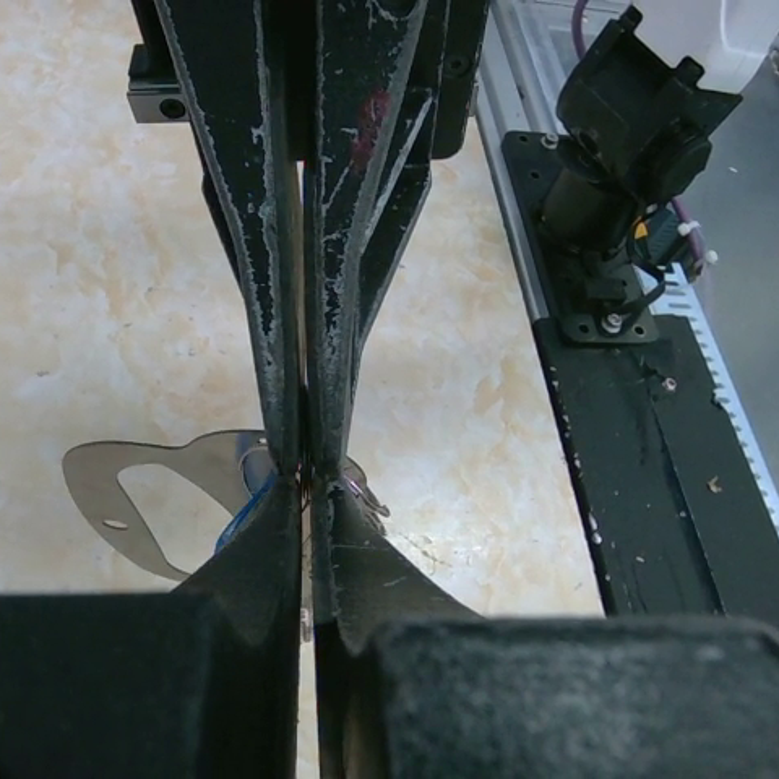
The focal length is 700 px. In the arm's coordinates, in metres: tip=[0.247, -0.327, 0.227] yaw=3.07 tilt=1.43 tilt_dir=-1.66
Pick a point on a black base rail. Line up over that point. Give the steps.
Black base rail: pixel (651, 471)
Going straight down, the gripper lands at: (311, 480)
Error right in the image ≈ 0.232 m
Error up in the image ≈ 0.119 m
Image right, in the arm's axes = (cos(yaw), sin(yaw)) = (cos(3.07), sin(3.07)) = (-0.997, 0.072)
Image up, in the arm's axes = (-sin(yaw), cos(yaw)) = (-0.072, -0.997)
Move = error right × image right + error up × image up = 0.232 × (-0.997, 0.072) + 0.119 × (-0.072, -0.997) = (-0.240, -0.102) m
Goal = tip + move = (0.247, -0.327) + (-0.240, -0.102) = (0.007, -0.429) m
Distance to move = √((-0.240)² + (-0.102)²) = 0.261 m
Lined up already (within 0.02 m)? 0.261 ≥ 0.02, so no
